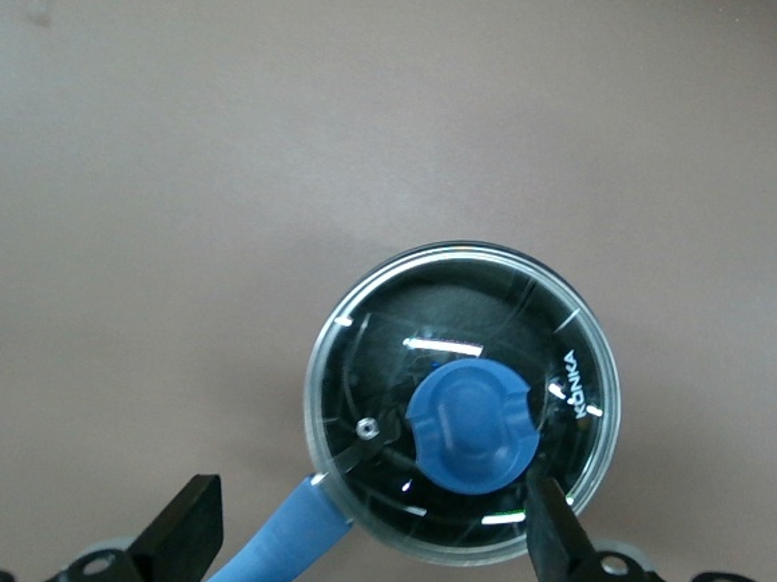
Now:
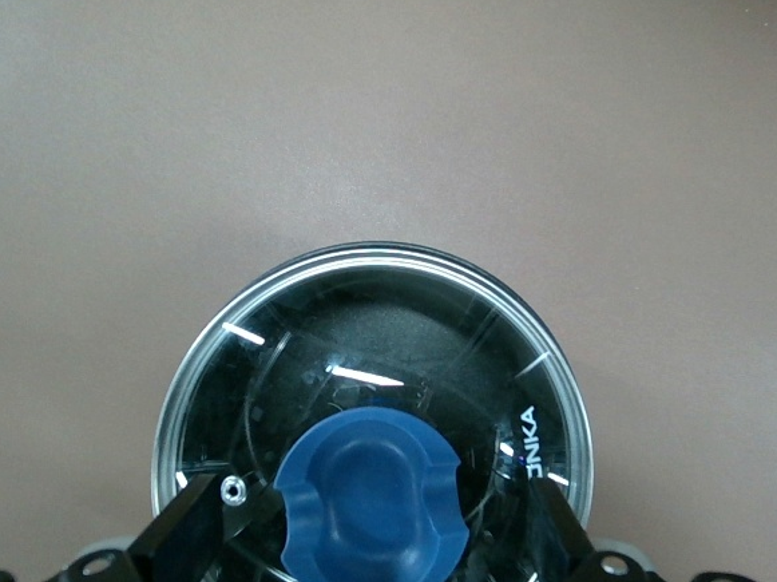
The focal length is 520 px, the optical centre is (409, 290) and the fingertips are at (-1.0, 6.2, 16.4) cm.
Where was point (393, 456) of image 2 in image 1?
[484, 389]
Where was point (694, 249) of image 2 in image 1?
[689, 216]
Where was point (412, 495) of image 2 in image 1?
[498, 414]
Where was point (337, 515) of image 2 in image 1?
[449, 432]
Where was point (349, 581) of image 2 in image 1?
[463, 473]
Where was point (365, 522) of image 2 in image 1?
[469, 434]
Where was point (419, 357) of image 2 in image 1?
[480, 324]
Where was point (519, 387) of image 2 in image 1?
[558, 339]
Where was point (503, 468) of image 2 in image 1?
[552, 404]
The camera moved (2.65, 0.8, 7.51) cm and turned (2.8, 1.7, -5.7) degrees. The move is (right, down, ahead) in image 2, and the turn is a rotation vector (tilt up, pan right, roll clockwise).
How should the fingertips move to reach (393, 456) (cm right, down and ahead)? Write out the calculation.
In image 1: (484, 389)
Lens distortion: small
Without the rotation = (484, 389) rotated by (-2.8, -1.7, 5.7) degrees = (458, 421)
Shift in x = 458 - 393 = 65 px
Pixels from centre = 458 - 409 = 49 px
Depth = (focal length · move right - pixels from centre · move ahead) / shift = (520 · 2.65 - 49 · 7.51) / 65 = (1378 - 367.99) / 65 = 1010.01 / 65 = 15.5 cm
Right of the camera = (x - centre x) · depth / focal length = (393 - 409) · 15.5 / 520 = -0.5 cm
Down from the camera = (y - centre y) · depth / focal length = (456 - 290) · 15.5 / 520 = 4.9 cm
Offset = (right, down, depth) - fingertips = (-0.5, 4.9, 15.5) - (-1.0, 6.2, 16.4) = (0.5, -1.3, -0.9) cm
Would closing now pinch that exact spot? maybe
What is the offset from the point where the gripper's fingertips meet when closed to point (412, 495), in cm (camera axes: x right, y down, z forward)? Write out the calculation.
In image 1: (498, 414)
Lens distortion: small
Without the rotation = (498, 414) rotated by (-2.8, -1.7, 5.7) degrees = (469, 448)
Shift in x = 469 - 412 = 57 px
Pixels from centre = 469 - 409 = 60 px
Depth = (focal length · move right - pixels from centre · move ahead) / shift = (520 · 2.65 - 60 · 7.51) / 57 = (1378 - 450.6) / 57 = 927.4 / 57 = 16.3 cm
Right of the camera = (x - centre x) · depth / focal length = (412 - 409) · 16.3 / 520 = 0.1 cm
Down from the camera = (y - centre y) · depth / focal length = (495 - 290) · 16.3 / 520 = 6.4 cm
Offset = (right, down, depth) - fingertips = (0.1, 6.4, 16.3) - (-1.0, 6.2, 16.4) = (1.1, 0.2, -0.1) cm
Would closing now pinch that exact spot? yes
